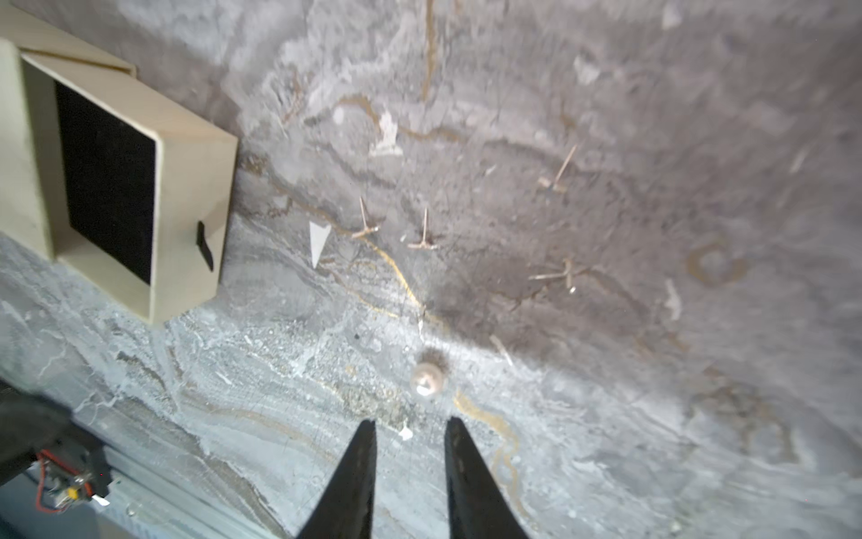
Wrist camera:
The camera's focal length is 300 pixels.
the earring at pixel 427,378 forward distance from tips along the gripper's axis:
3.3 centimetres
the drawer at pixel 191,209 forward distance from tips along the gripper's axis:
4.7 centimetres
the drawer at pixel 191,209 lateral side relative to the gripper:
left
